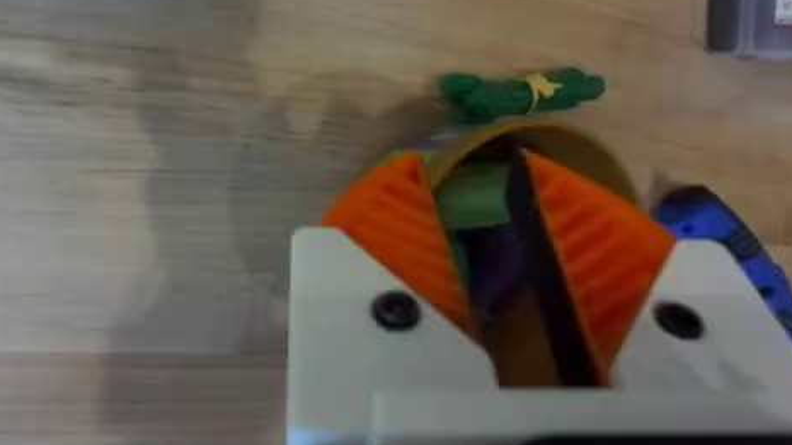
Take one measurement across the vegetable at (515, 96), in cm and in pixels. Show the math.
Real span: about 9.6 cm
Endpoints: (444, 101), (602, 92)
Apparent span = sqrt((602 - 444)^2 + (101 - 92)^2) = 158 px
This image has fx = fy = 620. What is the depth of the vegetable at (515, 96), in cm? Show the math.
Depth = focal length * real span / apparent span = 620 * 9.6 / 158 = 37.7 cm
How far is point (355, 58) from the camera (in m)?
0.34
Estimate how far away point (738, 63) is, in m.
0.45
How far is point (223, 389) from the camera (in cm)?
33.5
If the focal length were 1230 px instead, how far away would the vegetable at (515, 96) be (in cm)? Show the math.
Depth = focal length * real span / apparent span = 1230 * 9.6 / 158 = 74.7 cm
